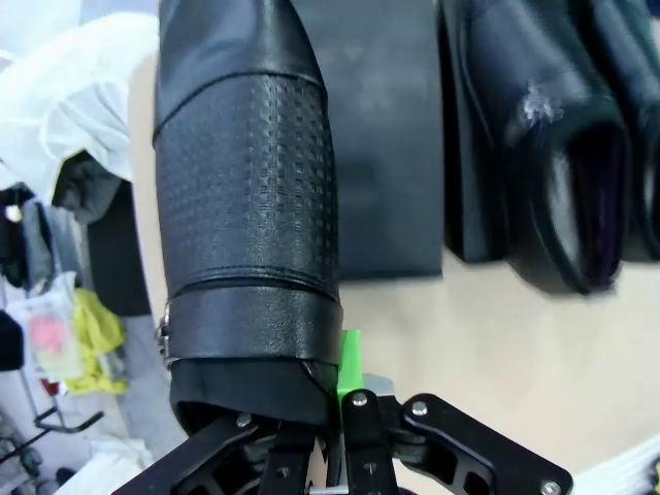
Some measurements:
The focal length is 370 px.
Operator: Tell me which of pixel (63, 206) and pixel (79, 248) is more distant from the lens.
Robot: pixel (79, 248)
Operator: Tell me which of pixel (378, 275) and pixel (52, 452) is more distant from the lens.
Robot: pixel (52, 452)
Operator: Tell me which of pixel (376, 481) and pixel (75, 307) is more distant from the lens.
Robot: pixel (75, 307)
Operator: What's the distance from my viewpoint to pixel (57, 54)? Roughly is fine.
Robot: around 499 millimetres
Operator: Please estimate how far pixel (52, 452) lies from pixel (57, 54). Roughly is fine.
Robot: around 2024 millimetres
